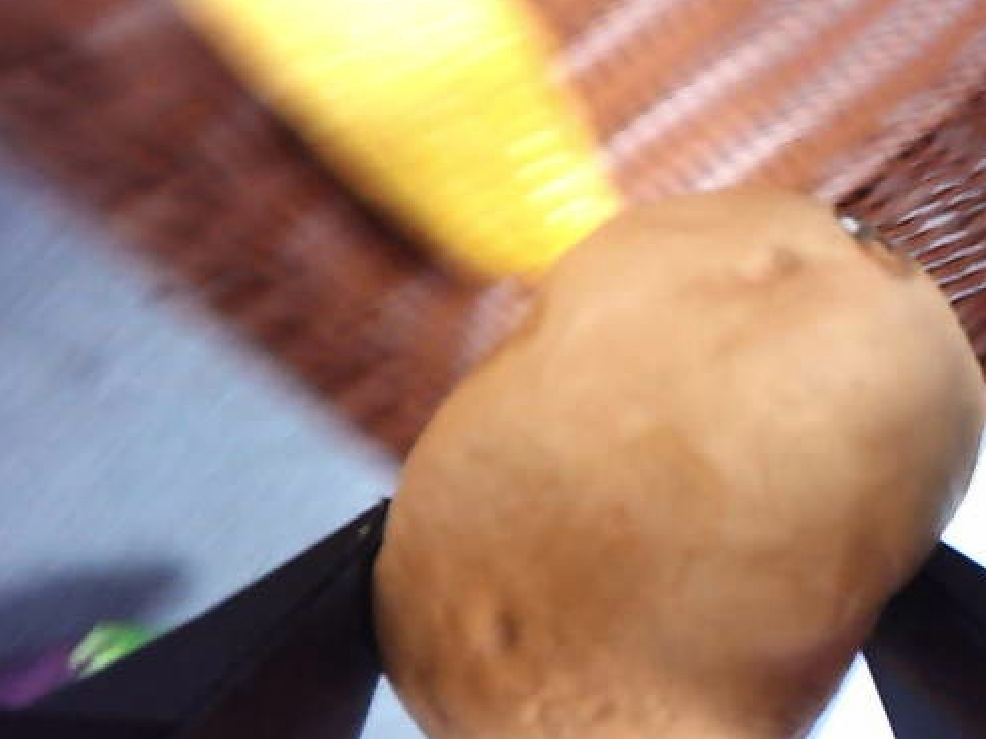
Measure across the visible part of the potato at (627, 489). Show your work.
Real size ≈ 4.8 cm
Edge pixels: (465, 379), (859, 648)
Size in pixels = √((859 − 465)² + (648 − 379)²) = 477 px
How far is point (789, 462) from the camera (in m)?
0.08
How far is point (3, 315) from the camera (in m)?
0.24
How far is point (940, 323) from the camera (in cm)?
9.2
